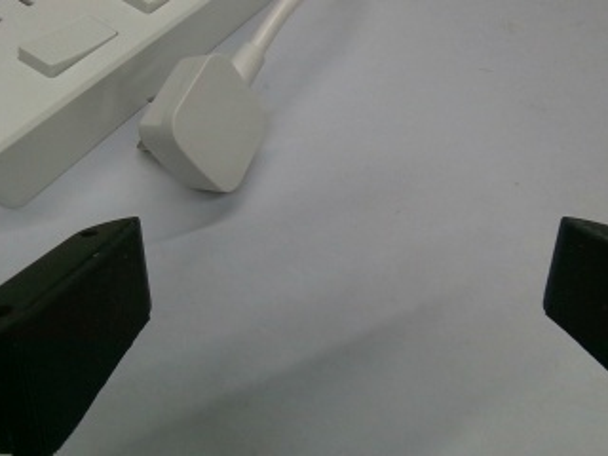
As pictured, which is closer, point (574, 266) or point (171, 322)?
point (574, 266)

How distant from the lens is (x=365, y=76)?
0.195 m

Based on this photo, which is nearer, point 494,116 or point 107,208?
point 107,208

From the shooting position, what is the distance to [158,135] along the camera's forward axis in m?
0.122

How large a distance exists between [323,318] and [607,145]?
180 millimetres

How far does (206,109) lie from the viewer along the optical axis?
0.420 feet

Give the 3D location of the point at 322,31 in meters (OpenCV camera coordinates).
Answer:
(0.009, -0.098, 0.205)

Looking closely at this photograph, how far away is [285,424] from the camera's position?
0.117m

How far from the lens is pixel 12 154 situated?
0.122m

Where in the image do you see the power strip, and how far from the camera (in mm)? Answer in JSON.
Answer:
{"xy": [33, 78], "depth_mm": 130}

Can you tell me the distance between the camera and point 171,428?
0.367ft

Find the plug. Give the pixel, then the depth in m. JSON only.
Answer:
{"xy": [206, 133], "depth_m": 0.129}

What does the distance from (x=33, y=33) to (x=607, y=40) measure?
31.3cm

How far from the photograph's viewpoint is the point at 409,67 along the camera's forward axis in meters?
0.205

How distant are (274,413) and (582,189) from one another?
0.169 meters

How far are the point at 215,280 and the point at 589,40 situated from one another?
0.275 m

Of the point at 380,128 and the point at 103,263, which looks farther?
the point at 380,128

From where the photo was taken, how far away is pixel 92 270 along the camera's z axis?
0.072 m

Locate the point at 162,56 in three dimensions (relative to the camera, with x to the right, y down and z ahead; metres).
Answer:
(-0.053, -0.065, 0.157)
